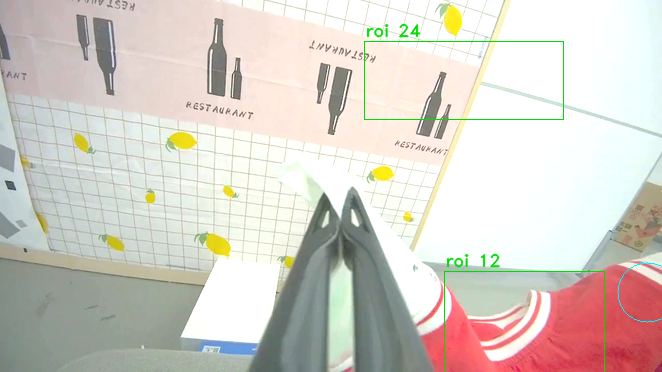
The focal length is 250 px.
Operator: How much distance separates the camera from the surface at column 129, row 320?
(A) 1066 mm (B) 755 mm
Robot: B
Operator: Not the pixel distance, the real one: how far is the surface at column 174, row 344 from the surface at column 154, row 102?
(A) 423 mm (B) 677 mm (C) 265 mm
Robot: B
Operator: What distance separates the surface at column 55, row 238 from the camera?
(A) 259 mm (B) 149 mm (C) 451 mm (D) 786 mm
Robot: D
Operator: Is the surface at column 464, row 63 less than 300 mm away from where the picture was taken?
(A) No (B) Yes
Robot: A
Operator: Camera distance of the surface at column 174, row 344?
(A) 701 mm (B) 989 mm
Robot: A
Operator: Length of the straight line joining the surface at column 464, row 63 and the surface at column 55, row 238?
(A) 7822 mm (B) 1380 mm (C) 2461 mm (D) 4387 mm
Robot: B
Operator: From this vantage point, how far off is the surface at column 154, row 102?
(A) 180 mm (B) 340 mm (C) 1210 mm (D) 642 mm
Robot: D
